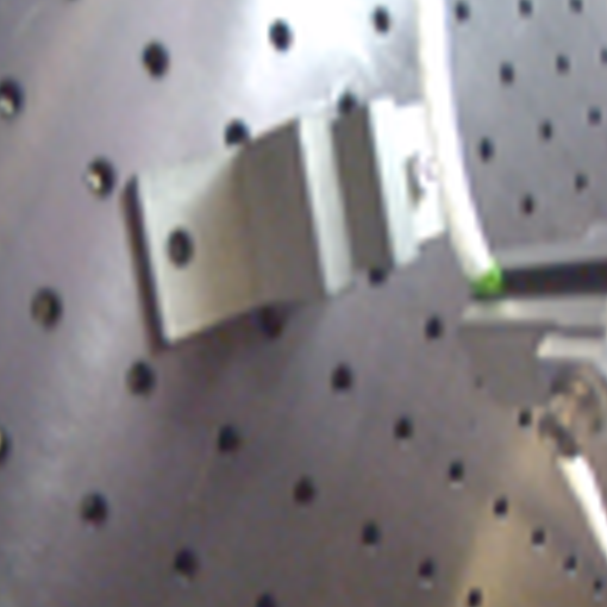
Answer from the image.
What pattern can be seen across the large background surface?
It has a regular grid of small, dark round holes.
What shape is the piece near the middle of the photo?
It is an angular, bent block with flat faces and straight edges, and a step at one end.
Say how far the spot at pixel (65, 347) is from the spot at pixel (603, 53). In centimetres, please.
roughly 23 centimeters
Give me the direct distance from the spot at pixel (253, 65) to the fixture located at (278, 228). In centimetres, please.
roughly 4 centimeters
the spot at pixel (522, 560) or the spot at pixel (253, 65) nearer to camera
the spot at pixel (253, 65)
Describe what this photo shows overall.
A pale grey, metal-looking block sits on a perforated grey surface. A white cable-like strip with a green spot at its end comes down from the top, and more grey hardware is partly visible at the right edge. The picture is somewhat blurry.
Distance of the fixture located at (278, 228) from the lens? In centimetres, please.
roughly 15 centimeters
